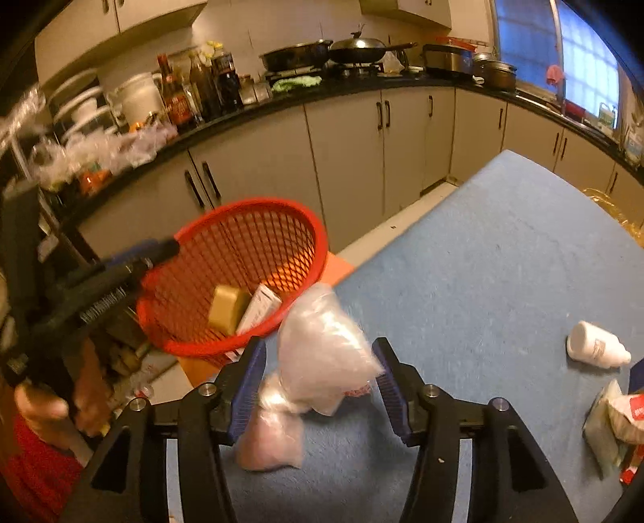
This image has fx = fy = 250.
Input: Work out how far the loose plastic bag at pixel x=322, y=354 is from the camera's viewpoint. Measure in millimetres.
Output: About 101 millimetres from the camera.
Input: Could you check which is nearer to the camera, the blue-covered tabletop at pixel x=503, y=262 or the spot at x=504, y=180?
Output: It's the blue-covered tabletop at pixel x=503, y=262.
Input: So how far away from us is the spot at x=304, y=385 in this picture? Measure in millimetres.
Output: Roughly 104 millimetres.
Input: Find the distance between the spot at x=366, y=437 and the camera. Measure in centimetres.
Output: 11.5 centimetres.
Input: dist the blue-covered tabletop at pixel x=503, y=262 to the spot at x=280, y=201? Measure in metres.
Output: About 0.244 metres, straight-line.
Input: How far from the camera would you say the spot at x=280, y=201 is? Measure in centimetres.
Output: 27.3 centimetres from the camera.
